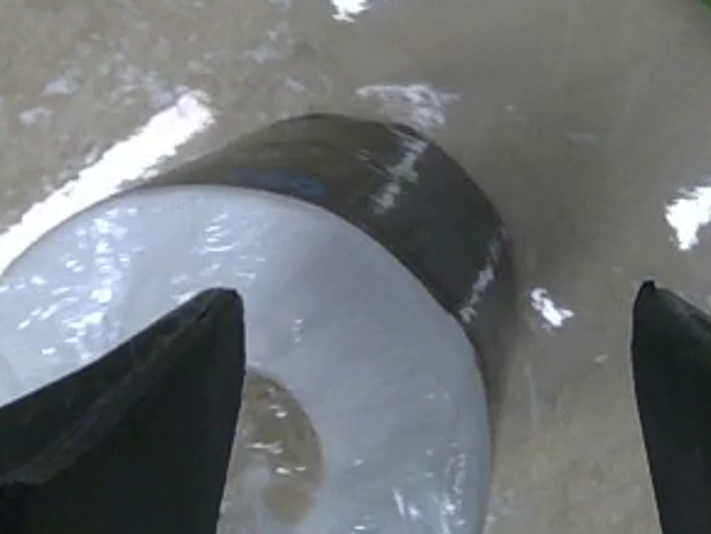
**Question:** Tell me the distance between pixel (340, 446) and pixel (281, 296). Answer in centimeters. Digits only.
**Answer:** 2.9

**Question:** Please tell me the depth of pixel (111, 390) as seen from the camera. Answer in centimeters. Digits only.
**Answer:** 10.3

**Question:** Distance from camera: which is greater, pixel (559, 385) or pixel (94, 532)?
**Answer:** pixel (559, 385)

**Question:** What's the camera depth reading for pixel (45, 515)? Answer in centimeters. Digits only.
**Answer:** 8.0

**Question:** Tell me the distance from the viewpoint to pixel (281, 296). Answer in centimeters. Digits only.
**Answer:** 16.6

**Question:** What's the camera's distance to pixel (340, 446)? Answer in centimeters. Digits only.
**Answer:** 17.2

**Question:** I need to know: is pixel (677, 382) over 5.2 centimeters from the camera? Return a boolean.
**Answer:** true

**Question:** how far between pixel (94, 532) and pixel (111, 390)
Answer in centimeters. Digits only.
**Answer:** 1.7

